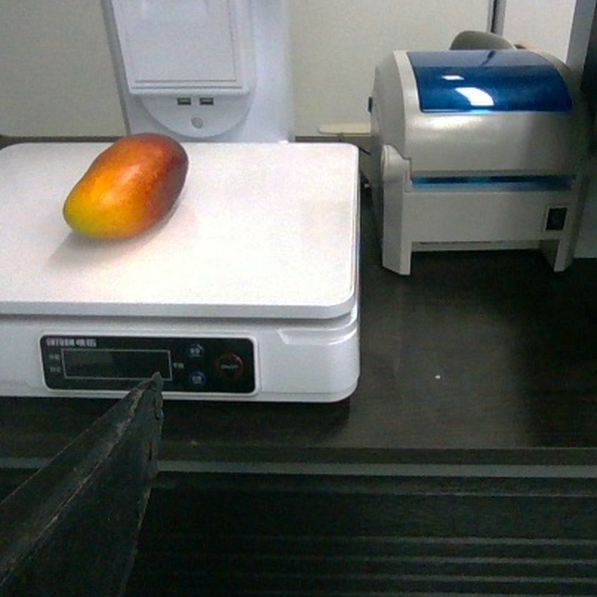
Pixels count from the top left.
The camera defines the axes x right, y down, z forward. What's the position of the blue-topped label printer relative to it in inches?
Answer: (4.2, -4.2, 18.9)
What are the coordinates, in inches, of the mango in a camera-centered frame with axes x right, y down, z forward?
Answer: (-5.5, -1.9, 15.5)
